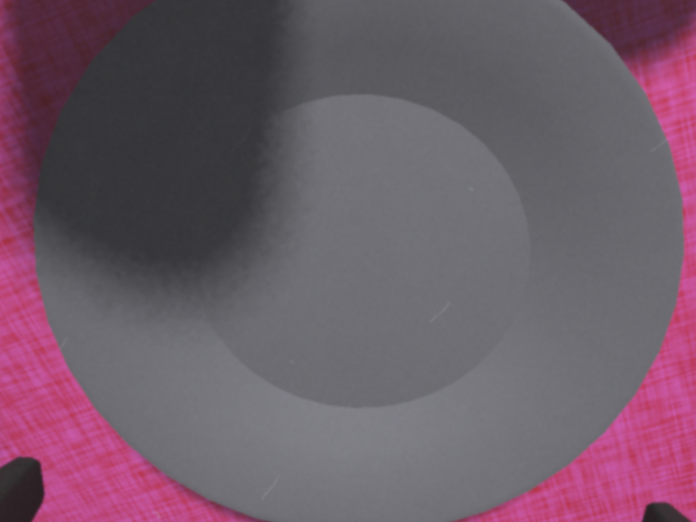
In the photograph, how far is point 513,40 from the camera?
176mm

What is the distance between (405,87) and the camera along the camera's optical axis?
0.19m

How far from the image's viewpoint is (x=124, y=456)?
0.26 metres

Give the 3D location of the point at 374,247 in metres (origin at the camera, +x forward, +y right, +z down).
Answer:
(0.214, 0.009, -0.004)

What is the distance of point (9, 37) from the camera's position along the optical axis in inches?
7.72

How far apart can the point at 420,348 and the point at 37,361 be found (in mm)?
139

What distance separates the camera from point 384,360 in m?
0.23

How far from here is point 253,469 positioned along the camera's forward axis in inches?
9.34

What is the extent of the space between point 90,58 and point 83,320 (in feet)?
0.27

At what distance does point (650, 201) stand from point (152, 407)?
176 millimetres

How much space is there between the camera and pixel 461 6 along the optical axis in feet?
0.56

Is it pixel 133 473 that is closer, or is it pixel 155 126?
pixel 155 126

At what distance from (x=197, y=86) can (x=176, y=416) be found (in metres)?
0.11

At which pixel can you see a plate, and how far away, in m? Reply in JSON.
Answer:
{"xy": [358, 234], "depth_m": 0.213}

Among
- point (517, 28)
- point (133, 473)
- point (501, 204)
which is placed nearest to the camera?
point (517, 28)

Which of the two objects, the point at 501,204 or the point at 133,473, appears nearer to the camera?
the point at 501,204

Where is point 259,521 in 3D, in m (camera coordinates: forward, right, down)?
(0.267, -0.036, 0.105)

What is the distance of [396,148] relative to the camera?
0.20 meters
